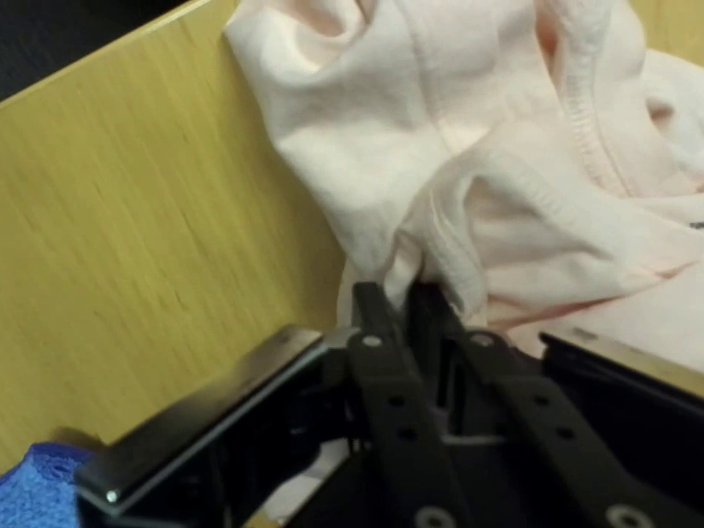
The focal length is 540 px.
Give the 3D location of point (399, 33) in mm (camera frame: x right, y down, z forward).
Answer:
(13, -64, 152)

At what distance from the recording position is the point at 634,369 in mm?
115

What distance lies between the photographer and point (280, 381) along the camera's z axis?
0.11 m

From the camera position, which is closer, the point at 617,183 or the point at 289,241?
the point at 617,183

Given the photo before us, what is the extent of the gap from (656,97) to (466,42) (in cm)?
6.7

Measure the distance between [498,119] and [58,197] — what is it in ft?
0.52

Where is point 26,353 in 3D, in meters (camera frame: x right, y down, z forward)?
(-0.139, 0.038, 0.219)

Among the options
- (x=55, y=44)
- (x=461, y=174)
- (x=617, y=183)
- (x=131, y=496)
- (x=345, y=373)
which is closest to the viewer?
(x=131, y=496)

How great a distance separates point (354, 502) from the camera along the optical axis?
80 mm

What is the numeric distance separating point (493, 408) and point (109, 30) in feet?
3.11

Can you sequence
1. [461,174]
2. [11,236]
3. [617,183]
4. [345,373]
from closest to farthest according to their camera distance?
[345,373] < [461,174] < [617,183] < [11,236]

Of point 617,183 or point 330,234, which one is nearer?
point 617,183

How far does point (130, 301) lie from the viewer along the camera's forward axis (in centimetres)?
21.4

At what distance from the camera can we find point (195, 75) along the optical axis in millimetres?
184

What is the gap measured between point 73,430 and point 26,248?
88 mm

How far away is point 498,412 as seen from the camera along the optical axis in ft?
0.34

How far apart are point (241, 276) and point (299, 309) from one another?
28 mm

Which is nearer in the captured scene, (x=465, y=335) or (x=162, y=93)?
(x=465, y=335)

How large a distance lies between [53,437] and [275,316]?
121mm

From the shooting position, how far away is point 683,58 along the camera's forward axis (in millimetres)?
195

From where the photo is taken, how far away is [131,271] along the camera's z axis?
209 mm

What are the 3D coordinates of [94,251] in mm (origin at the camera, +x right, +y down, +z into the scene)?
(-102, -5, 205)

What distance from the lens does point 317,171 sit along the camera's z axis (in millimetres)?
165
